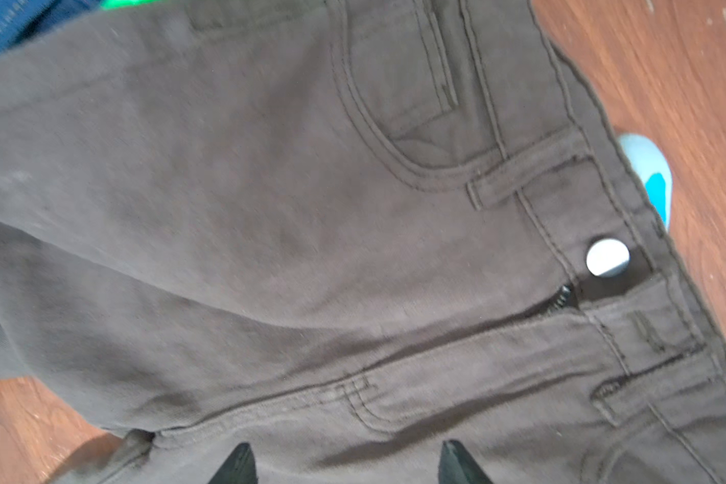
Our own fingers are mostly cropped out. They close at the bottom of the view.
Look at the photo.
Prompt: teleop check: sideways distance from claw to the fly at pixel <408, 345>? Reply in plain English.
Response: Maybe 2.8 cm to the right.

Prompt: What's the distance from my viewpoint to the fly at pixel <408, 345>? Reply in plain English.
Response: I'd say 19.2 cm.

